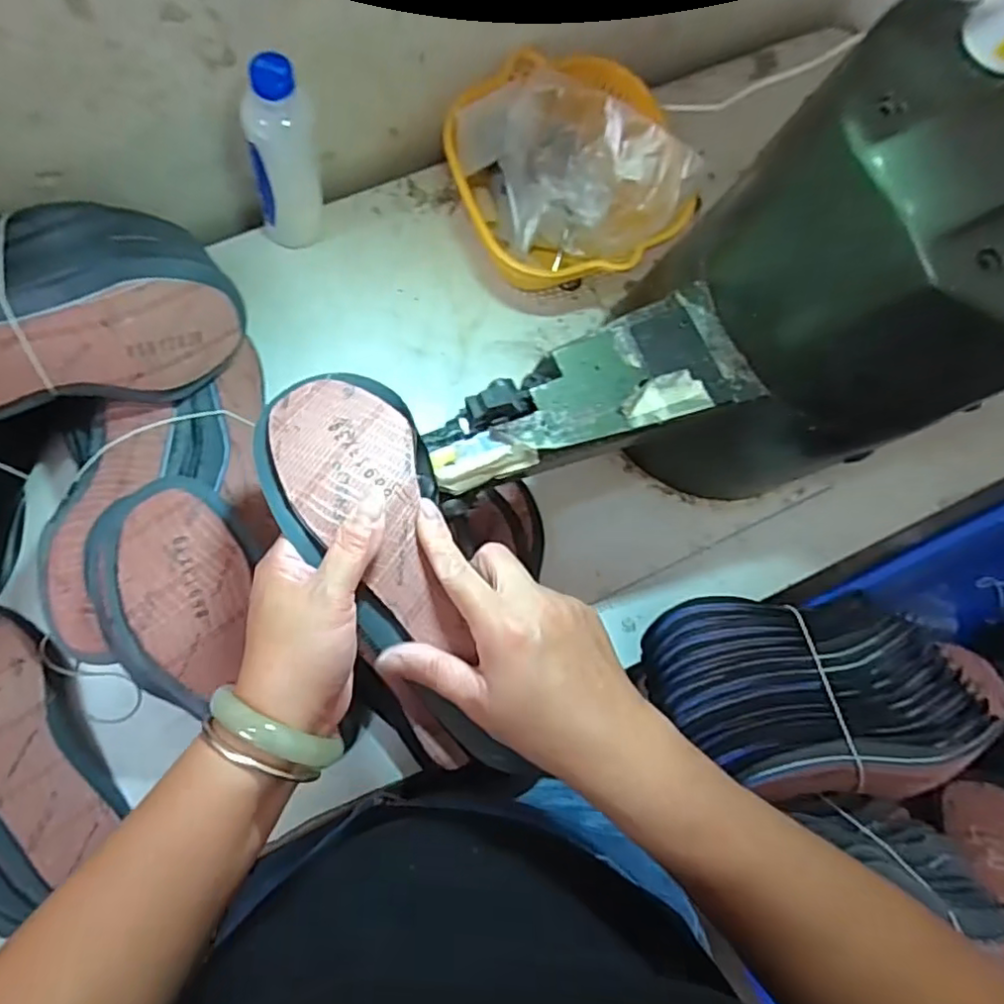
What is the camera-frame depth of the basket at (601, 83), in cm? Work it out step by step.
Opposite edges: (523, 48), (614, 274)
Real size across the line of sight ≈ 22.6 cm
Apparent size = √((614 - 523)² + (274 - 48)²) = 244 px
Focal length ≈ 620 px
Depth = focal length × real size / apparent size = 620 × 22.6 / 244 = 57.4 cm
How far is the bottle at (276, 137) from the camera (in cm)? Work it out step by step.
Opposite edges: (263, 51), (297, 248)
Real size across the line of sight ≈ 16.8 cm
Apparent size = √((297 - 263)² + (248 - 51)²) = 200 px
Depth = focal length × real size / apparent size = 620 × 16.8 / 200 = 52.1 cm
